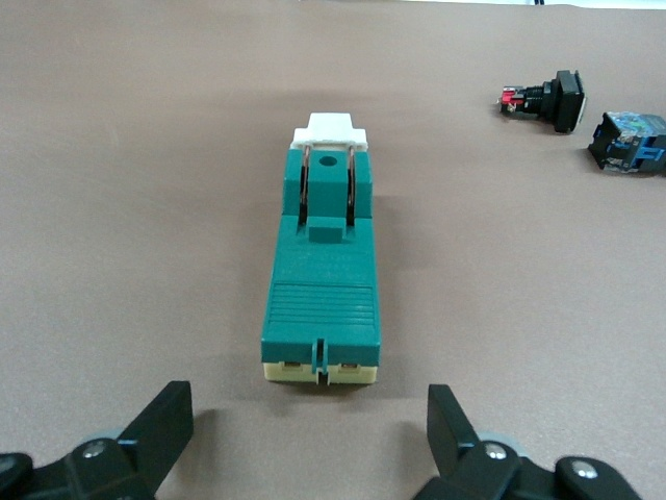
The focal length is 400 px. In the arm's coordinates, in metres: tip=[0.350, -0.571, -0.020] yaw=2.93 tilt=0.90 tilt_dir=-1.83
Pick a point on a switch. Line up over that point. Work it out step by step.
Switch: pixel (322, 282)
Spot straight below the gripper: (310, 407)
Offset right in the picture ≈ 0.004 m
Offset up in the picture ≈ 0.033 m
Picture right, in the arm's axes = (cos(yaw), sin(yaw)) = (cos(2.93), sin(2.93)) = (-0.978, 0.210)
Picture up, in the arm's axes = (-sin(yaw), cos(yaw)) = (-0.210, -0.978)
Move = offset right × picture right + offset up × picture up = 0.004 × (-0.978, 0.210) + 0.033 × (-0.210, -0.978) = (-0.011, -0.031) m
Goal = tip + move = (0.350, -0.571) + (-0.011, -0.031) = (0.339, -0.602) m
Distance to move = √((-0.011)² + (-0.031)²) = 0.033 m
Lined up to begin with (within 0.02 m)? 0.033 ≥ 0.02, so no
